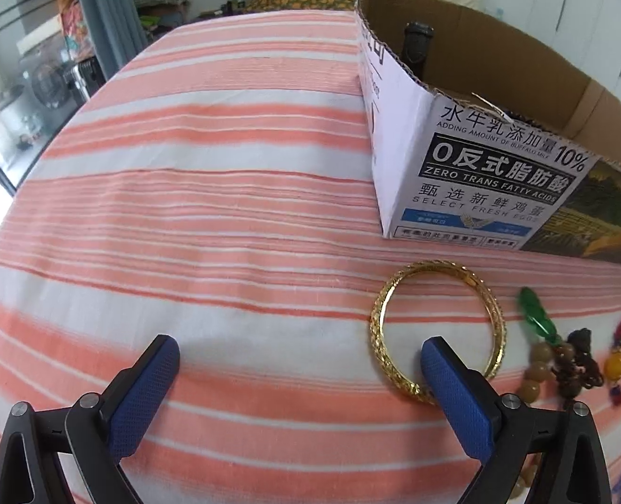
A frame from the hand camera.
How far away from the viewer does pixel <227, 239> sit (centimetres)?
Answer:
Roughly 13.9 centimetres.
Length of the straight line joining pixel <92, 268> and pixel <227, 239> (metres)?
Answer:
Roughly 0.081 metres.
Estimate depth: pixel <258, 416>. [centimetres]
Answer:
Roughly 9.6 centimetres.
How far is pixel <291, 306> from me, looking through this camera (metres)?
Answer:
Roughly 0.122 metres.
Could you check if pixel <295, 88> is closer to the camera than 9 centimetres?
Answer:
No.
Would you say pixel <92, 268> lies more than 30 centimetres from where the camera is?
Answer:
No.
